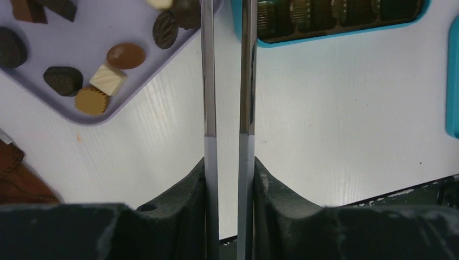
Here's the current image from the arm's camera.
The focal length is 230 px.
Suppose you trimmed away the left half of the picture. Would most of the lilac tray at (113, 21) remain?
no
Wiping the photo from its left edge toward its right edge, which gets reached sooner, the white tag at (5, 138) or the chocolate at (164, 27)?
the white tag
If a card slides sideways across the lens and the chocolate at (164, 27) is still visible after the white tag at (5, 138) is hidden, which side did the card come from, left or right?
left
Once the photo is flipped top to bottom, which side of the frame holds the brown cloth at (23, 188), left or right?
left
